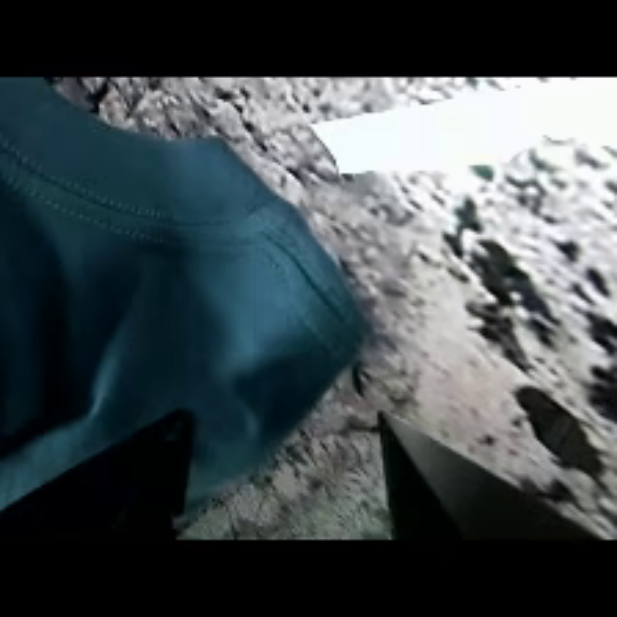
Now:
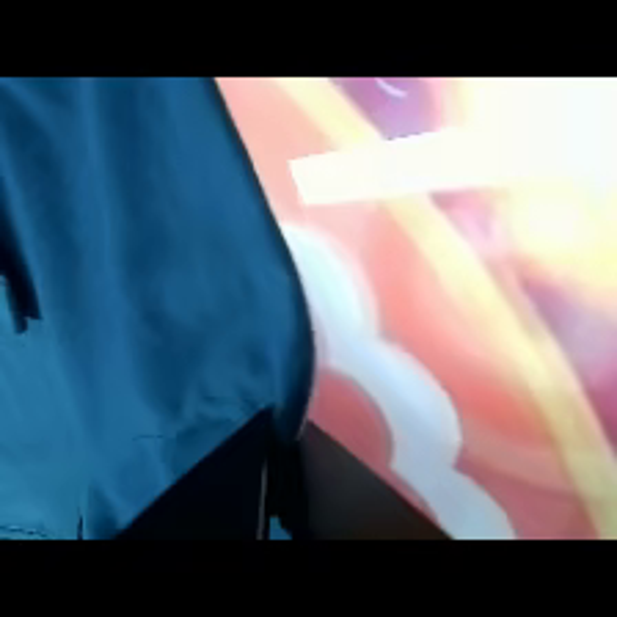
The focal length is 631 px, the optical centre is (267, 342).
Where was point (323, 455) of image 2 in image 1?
on the gripper
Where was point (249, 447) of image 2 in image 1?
on the gripper
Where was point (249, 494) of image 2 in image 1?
on the gripper
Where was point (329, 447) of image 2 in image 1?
on the gripper
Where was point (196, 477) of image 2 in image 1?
on the gripper
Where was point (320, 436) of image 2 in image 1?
on the gripper
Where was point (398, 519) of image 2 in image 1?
on the gripper
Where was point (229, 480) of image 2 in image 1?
on the gripper
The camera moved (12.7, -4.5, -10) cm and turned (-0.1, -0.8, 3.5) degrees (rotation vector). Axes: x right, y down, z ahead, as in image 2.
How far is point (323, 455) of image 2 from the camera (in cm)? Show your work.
Match in image 1: it moves with the camera, so can't triangulate
Depth by eye ≈ 13.3 cm
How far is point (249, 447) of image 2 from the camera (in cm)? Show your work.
Match in image 1: it moves with the camera, so can't triangulate
Depth by eye ≈ 13.6 cm
